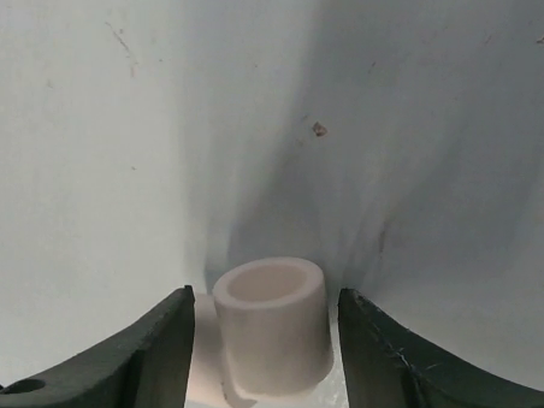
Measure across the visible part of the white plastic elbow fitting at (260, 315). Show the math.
True span ~ 4.2 cm
Opposite edges: (260, 260), (260, 400)
Span in the image = 400 - 260 = 140 px
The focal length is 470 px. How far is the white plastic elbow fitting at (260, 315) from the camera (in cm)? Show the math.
Distance = focal length * true span / span in the image = 470 * 4.2 / 140 = 14.1 cm
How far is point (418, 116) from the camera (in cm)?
11.6
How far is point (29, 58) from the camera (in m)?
0.169
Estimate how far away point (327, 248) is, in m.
0.147
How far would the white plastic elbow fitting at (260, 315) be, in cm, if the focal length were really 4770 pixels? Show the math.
Distance = focal length * true span / span in the image = 4770 * 4.2 / 140 = 143.1 cm
